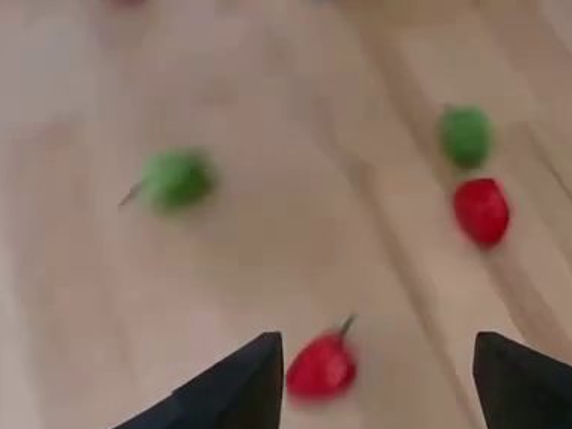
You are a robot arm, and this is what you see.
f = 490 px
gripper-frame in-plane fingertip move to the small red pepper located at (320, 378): 1.9cm to the left, 6.3cm down.
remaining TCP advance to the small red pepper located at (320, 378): 9.7cm.
